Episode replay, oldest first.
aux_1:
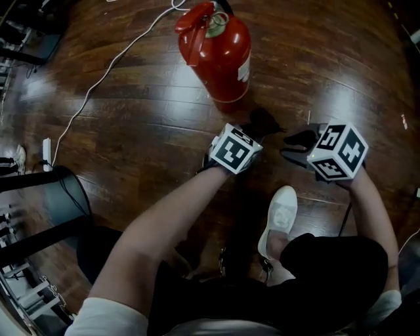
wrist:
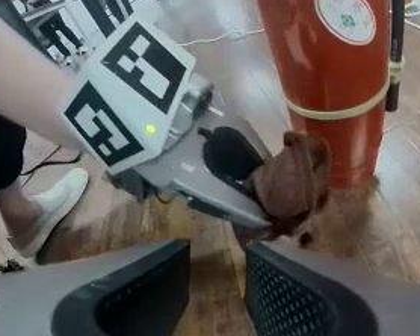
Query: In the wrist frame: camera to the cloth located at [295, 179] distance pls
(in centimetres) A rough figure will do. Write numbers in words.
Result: fourteen centimetres
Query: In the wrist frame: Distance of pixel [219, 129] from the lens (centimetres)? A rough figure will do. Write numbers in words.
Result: eighteen centimetres
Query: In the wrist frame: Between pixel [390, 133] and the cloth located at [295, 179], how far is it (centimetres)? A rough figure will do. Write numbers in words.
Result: twenty-eight centimetres
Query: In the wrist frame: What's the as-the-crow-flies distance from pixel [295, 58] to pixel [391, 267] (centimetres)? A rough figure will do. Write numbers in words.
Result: twenty-five centimetres
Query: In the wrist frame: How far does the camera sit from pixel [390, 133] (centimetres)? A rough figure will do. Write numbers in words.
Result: thirty centimetres
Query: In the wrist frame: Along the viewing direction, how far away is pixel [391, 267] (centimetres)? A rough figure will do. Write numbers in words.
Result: twenty-one centimetres
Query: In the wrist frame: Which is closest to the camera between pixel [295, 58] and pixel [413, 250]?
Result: pixel [295, 58]
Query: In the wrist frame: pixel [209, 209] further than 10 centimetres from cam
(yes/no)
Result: yes
